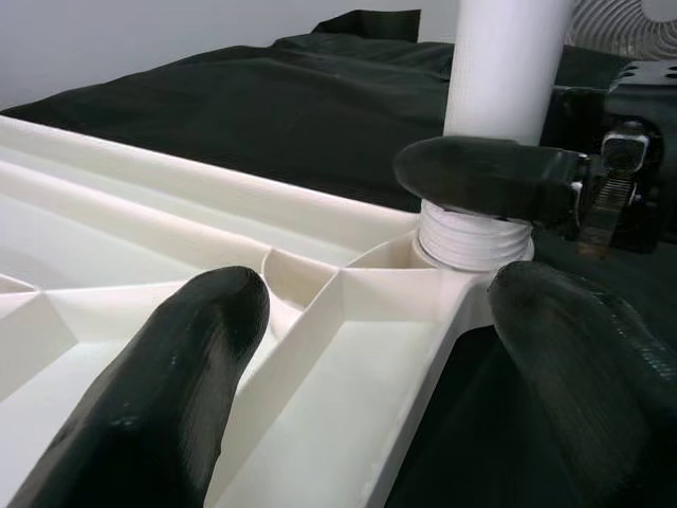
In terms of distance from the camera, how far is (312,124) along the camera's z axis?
39.4cm

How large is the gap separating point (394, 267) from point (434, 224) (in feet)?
0.11

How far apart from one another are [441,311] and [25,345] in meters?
0.17

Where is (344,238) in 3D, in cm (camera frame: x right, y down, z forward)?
(0.1, -0.7, 22.7)

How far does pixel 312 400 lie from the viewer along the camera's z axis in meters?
0.16

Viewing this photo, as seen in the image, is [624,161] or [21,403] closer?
[624,161]

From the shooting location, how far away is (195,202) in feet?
0.87

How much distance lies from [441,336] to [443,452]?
4.2 cm

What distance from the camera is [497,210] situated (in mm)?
146

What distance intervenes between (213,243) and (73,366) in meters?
0.08

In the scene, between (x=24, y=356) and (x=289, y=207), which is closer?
(x=24, y=356)

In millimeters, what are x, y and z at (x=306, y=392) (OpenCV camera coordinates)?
(-14, 53, 162)

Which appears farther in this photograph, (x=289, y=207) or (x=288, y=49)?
(x=288, y=49)

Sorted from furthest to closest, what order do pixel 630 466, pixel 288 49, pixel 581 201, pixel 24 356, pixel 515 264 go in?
1. pixel 288 49
2. pixel 24 356
3. pixel 581 201
4. pixel 515 264
5. pixel 630 466

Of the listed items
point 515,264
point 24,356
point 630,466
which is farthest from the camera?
point 24,356

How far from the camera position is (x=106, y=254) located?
0.24m

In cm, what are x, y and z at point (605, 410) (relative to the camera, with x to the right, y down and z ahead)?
(4.0, 2.4, 6.4)

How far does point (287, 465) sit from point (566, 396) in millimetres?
97

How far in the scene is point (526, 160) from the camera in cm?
13.8

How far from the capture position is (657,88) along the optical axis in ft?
0.45

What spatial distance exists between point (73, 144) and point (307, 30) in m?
0.50

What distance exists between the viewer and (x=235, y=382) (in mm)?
83

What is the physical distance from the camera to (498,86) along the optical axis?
0.15 m
